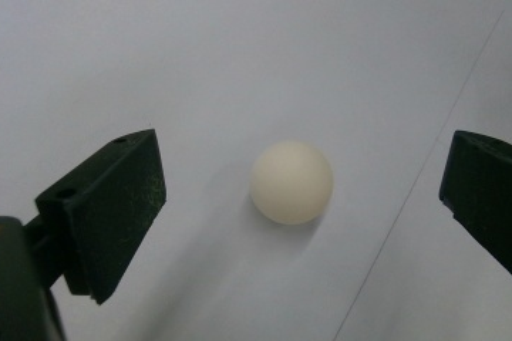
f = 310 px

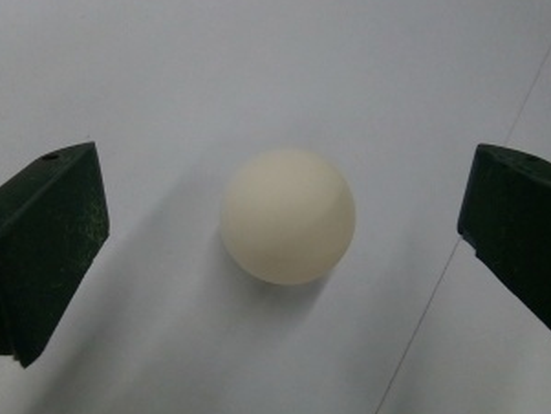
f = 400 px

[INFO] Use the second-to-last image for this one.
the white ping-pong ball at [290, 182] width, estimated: 3.9 centimetres
